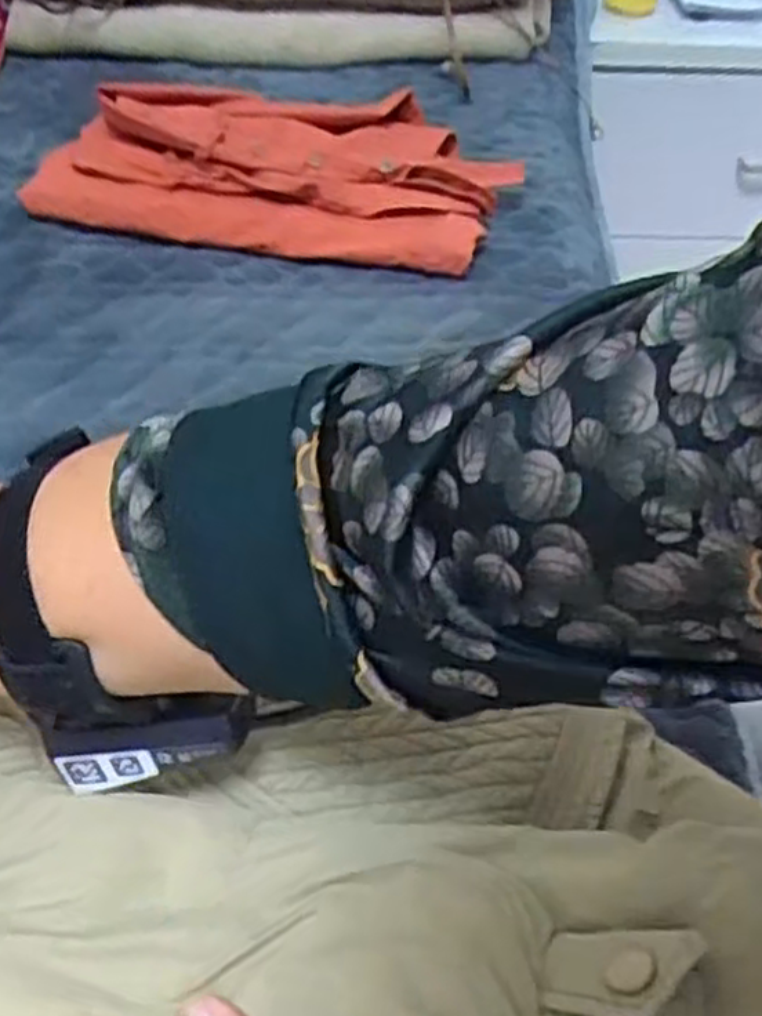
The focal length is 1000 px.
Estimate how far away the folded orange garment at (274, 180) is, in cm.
75.9
